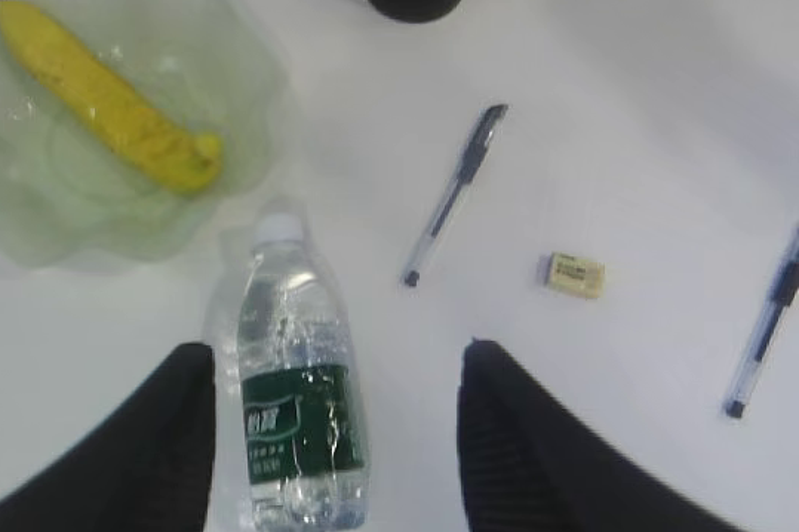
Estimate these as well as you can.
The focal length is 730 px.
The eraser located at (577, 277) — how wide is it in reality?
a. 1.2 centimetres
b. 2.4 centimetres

b.

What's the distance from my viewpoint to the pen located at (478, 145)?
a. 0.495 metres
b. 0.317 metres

a.

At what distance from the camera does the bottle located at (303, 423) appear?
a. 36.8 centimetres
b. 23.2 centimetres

a.

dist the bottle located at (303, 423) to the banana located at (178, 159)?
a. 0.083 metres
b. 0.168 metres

b.

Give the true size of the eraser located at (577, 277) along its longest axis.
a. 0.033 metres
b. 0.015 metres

a.

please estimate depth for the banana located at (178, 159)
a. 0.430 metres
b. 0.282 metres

a.

